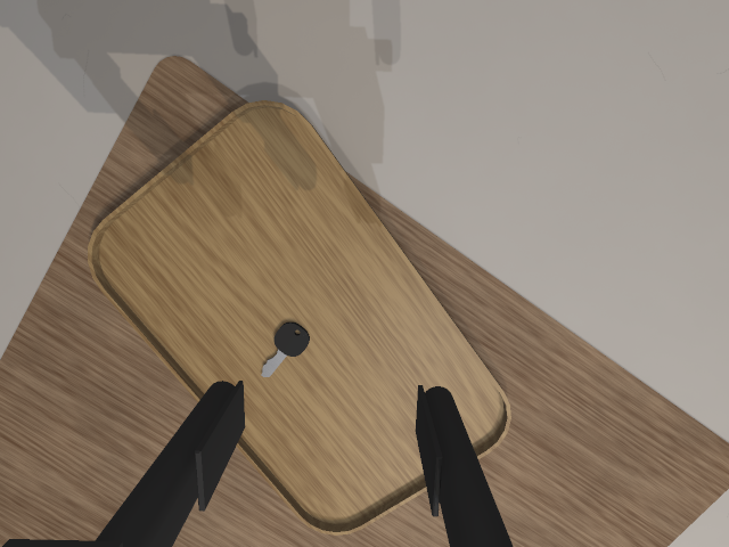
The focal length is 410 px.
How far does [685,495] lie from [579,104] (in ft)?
0.959

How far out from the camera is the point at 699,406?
29.3 centimetres

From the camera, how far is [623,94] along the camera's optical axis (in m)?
0.253

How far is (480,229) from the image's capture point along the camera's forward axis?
27.3 cm

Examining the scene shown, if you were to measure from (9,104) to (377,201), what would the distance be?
24.6 cm

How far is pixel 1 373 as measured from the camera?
30.8 cm

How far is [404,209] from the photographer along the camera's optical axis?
272mm

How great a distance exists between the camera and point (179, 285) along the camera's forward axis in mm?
285

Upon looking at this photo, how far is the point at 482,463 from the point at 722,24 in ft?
1.045

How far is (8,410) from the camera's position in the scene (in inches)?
12.36

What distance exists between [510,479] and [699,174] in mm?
243

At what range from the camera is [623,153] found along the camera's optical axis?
0.853 feet

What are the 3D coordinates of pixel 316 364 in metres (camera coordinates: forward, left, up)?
(0.293, 0.034, -0.064)

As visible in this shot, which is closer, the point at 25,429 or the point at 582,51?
the point at 582,51

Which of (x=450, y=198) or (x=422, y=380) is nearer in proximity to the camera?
(x=450, y=198)

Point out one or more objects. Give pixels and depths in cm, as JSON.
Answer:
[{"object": "tray", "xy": [311, 264], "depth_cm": 27.8}, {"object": "key", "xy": [286, 345], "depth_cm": 28.8}]

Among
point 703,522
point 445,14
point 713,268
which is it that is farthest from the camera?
point 703,522

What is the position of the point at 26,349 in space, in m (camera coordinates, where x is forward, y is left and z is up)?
(0.303, 0.247, -0.055)
